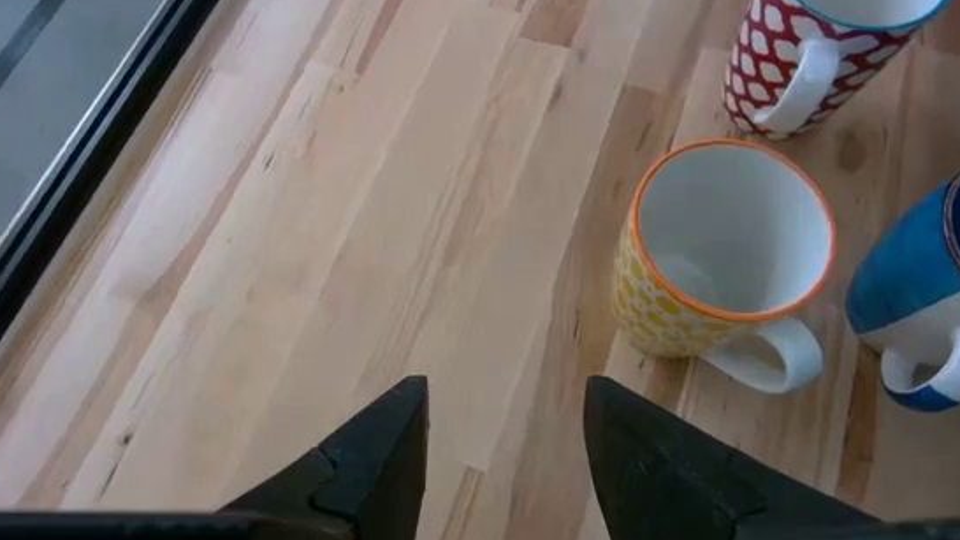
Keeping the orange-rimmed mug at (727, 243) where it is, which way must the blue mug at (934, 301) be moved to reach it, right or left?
left
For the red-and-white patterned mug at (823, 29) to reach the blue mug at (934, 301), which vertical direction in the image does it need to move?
down
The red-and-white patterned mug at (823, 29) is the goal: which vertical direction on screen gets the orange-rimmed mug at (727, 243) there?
up
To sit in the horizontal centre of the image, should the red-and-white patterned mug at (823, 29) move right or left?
left
